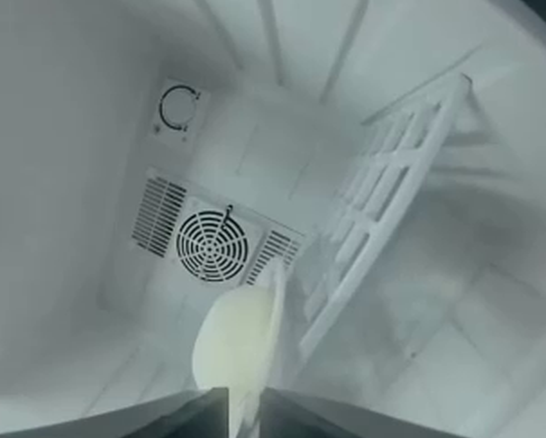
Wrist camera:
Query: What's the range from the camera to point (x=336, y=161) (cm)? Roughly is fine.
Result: 26 cm
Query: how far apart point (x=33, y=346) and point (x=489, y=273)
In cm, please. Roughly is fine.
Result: 47 cm
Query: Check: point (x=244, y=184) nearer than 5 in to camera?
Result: No
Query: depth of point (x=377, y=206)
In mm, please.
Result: 135 mm
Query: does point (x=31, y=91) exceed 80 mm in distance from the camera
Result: Yes
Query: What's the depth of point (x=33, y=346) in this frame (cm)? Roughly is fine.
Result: 21 cm
